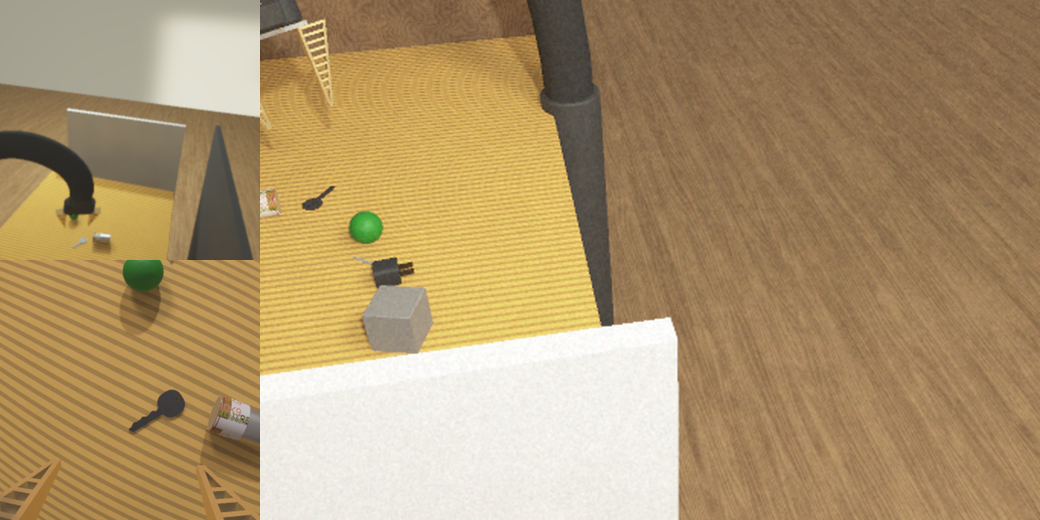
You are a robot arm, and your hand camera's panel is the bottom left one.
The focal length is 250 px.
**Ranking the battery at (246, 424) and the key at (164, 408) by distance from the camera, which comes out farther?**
It would be the key.

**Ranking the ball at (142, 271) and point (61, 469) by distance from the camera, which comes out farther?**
It would be point (61, 469).

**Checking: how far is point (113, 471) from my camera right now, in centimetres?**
23.3 centimetres, roughly.

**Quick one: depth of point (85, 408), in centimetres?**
Estimated at 23.9 centimetres.

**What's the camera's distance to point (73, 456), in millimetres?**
Estimated at 240 millimetres.

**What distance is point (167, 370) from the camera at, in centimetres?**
Close to 22.8 centimetres.

